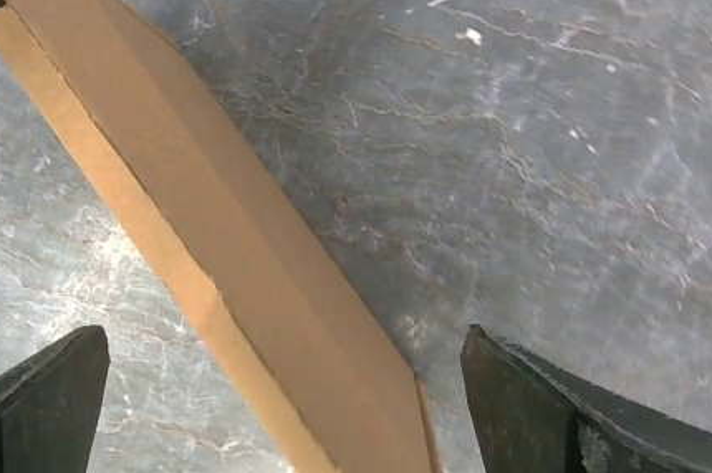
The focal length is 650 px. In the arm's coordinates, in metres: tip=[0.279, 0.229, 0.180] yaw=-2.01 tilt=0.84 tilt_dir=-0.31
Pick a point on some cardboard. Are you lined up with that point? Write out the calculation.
Cardboard: pixel (270, 303)
Going straight down, the gripper lands at: (295, 324)
Error right in the picture: about -0.006 m
Error up in the picture: about 0.006 m
Picture right, in the arm's axes = (cos(yaw), sin(yaw)) = (cos(-2.01), sin(-2.01)) = (-0.425, -0.905)
Picture up, in the arm's axes = (-sin(yaw), cos(yaw)) = (0.905, -0.425)
Move = error right * picture right + error up * picture up = -0.006 * (-0.425, -0.905) + 0.006 * (0.905, -0.425) = (0.008, 0.003) m
New position = tip + move = (0.279, 0.229) + (0.008, 0.003) = (0.287, 0.232) m
Length of the move = sqrt(0.008^2 + 0.003^2) = 0.009 m
Lined up (within 0.02 m)? 0.009 < 0.02, so yes
